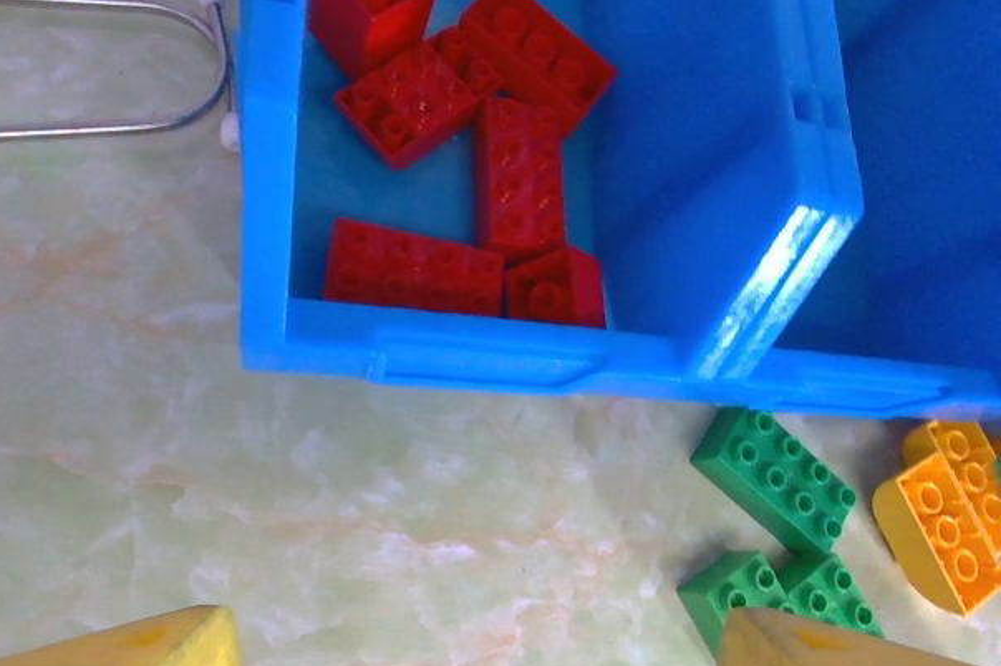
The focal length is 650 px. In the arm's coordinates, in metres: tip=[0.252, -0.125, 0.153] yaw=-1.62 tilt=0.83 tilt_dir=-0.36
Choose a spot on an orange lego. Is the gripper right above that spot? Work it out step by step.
Orange lego: pixel (932, 529)
Spot straight below the gripper: (350, 585)
Error right in the image ≈ 0.247 m
Error up in the image ≈ 0.025 m
Image right, in the arm's axes = (cos(yaw), sin(yaw)) = (cos(-1.62), sin(-1.62)) = (-0.049, -0.999)
Image up, in the arm's axes = (-sin(yaw), cos(yaw)) = (0.999, -0.049)
Move = error right · image right + error up · image up = 0.247 · (-0.049, -0.999) + 0.025 · (0.999, -0.049) = (0.013, -0.248) m
Goal = tip + move = (0.252, -0.125) + (0.013, -0.248) = (0.265, -0.373) m
Distance to move = √(0.013² + (-0.248)²) = 0.248 m
Lined up (within 0.02 m)? 0.248 ≥ 0.02, so no
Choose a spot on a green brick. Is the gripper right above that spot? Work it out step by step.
Green brick: pixel (748, 454)
Spot straight below the gripper: (350, 585)
Error right in the image ≈ 0.153 m
Error up in the image ≈ 0.052 m
Image right, in the arm's axes = (cos(yaw), sin(yaw)) = (cos(-1.62), sin(-1.62)) = (-0.049, -0.999)
Image up, in the arm's axes = (-sin(yaw), cos(yaw)) = (0.999, -0.049)
Move = error right · image right + error up · image up = 0.153 · (-0.049, -0.999) + 0.052 · (0.999, -0.049) = (0.044, -0.155) m
Goal = tip + move = (0.252, -0.125) + (0.044, -0.155) = (0.296, -0.280) m
Distance to move = √(0.044² + (-0.155)²) = 0.161 m
Lined up (within 0.02 m)? 0.161 ≥ 0.02, so no
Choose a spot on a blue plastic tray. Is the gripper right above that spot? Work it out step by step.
Blue plastic tray: pixel (715, 188)
Spot straight below the gripper: (350, 585)
Error right in the image ≈ 0.097 m
Error up in the image ≈ 0.124 m
Image right, in the arm's axes = (cos(yaw), sin(yaw)) = (cos(-1.62), sin(-1.62)) = (-0.049, -0.999)
Image up, in the arm's axes = (-sin(yaw), cos(yaw)) = (0.999, -0.049)
Move = error right · image right + error up · image up = 0.097 · (-0.049, -0.999) + 0.124 · (0.999, -0.049) = (0.119, -0.103) m
Goal = tip + move = (0.252, -0.125) + (0.119, -0.103) = (0.371, -0.228) m
Distance to move = √(0.119² + (-0.103)²) = 0.157 m
Lined up (within 0.02 m)? 0.157 ≥ 0.02, so no
